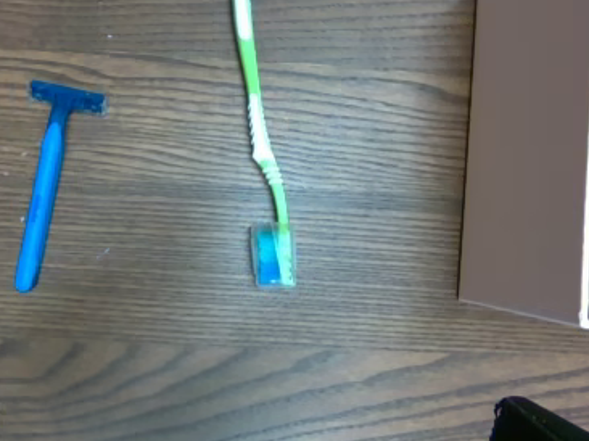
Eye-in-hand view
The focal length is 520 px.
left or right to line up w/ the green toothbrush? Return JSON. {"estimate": "right"}
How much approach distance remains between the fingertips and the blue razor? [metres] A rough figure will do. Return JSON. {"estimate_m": 0.21}
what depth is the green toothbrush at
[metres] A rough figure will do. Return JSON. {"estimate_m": 0.29}
